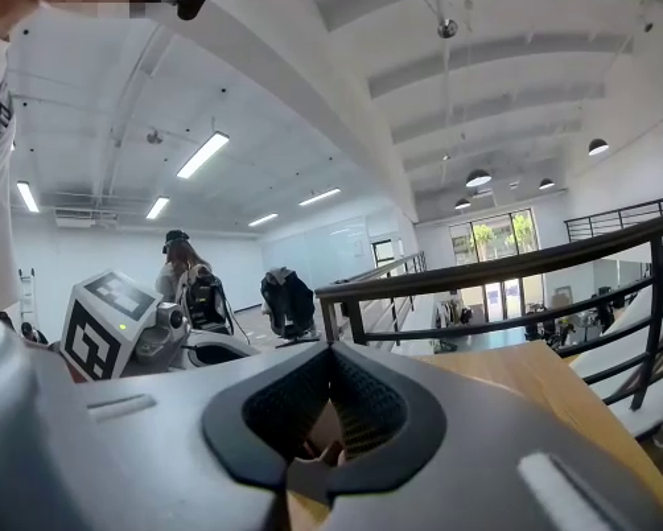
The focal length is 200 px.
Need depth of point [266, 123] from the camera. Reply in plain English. Point [266, 123] is at a depth of 2.8 m.
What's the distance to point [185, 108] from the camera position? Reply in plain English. The z-distance from the camera to point [185, 108] is 2.0 m.
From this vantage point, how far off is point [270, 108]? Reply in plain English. In camera coordinates, point [270, 108] has a depth of 2.5 m.
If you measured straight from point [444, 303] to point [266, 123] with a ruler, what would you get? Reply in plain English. From point [444, 303] to point [266, 123] it is 7.0 m.
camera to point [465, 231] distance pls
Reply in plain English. Point [465, 231] sits 5.6 m from the camera.
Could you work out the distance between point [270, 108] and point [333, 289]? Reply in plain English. Point [333, 289] lies at a distance from point [270, 108] of about 3.1 m.
